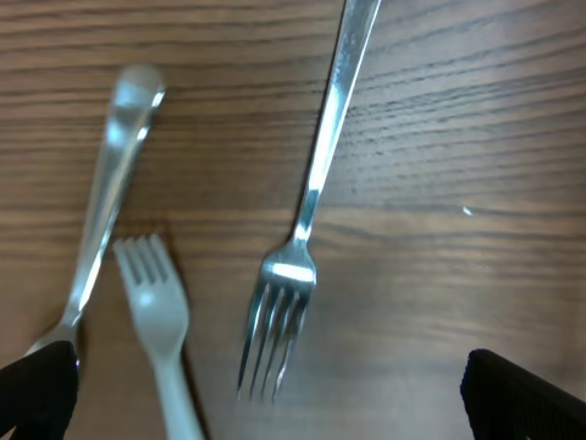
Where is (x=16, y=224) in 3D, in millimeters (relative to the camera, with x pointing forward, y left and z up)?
(173, 126, -2)

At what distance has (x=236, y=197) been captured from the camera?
16.8 cm

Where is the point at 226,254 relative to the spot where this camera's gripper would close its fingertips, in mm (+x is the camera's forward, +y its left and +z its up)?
(79, 23, 19)

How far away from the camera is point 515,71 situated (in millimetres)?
156

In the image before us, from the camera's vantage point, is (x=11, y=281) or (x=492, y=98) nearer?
(x=492, y=98)

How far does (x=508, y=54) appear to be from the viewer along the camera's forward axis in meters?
0.155

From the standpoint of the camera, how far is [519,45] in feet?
0.507

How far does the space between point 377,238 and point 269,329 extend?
0.063m

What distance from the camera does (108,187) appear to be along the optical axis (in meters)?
0.169

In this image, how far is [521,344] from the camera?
0.178 meters

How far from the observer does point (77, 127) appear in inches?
6.46

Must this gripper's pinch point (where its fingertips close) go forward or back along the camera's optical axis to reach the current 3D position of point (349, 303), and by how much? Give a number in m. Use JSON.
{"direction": "forward", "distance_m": 0.082}

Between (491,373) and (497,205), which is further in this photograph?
(497,205)

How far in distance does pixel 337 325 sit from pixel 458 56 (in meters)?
0.121

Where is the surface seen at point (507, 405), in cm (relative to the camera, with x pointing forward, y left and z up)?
(8.1, -4.3, -3.7)

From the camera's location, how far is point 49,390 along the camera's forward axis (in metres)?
0.081

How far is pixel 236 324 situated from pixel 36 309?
0.317 feet

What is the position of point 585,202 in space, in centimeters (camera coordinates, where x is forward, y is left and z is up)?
(16.6, -11.8, 0.7)

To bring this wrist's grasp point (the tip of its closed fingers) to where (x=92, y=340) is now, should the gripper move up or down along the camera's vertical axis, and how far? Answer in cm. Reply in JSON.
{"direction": "down", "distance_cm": 2.4}

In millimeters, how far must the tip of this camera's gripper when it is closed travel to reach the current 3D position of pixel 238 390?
105

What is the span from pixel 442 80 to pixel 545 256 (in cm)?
8.5

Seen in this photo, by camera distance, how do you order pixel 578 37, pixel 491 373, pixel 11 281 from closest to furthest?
pixel 491 373, pixel 578 37, pixel 11 281

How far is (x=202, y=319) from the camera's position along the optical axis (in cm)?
18.0

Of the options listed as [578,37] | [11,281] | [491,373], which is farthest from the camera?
[11,281]

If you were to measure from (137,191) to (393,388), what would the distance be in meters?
0.146
